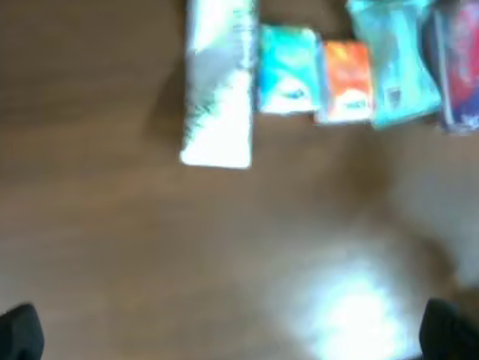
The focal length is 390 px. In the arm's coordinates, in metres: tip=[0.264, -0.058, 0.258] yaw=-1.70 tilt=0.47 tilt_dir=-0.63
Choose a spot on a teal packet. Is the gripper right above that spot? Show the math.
Teal packet: pixel (389, 18)
Spot straight below the gripper: (162, 209)
Offset right in the image ~ 0.208 m
Offset up in the image ~ 0.183 m
Image right, in the arm's axes = (cos(yaw), sin(yaw)) = (cos(-1.70), sin(-1.70)) = (-0.129, -0.992)
Image up, in the arm's axes = (-sin(yaw), cos(yaw)) = (0.992, -0.129)
Move = offset right * image right + offset up * image up = 0.208 * (-0.129, -0.992) + 0.183 * (0.992, -0.129) = (0.155, -0.230) m
Goal = tip + move = (0.264, -0.058) + (0.155, -0.230) = (0.419, -0.288) m
Distance to move = sqrt(0.155**2 + (-0.230)**2) = 0.277 m
Lined up (within 0.02 m)? 0.277 >= 0.02, so no
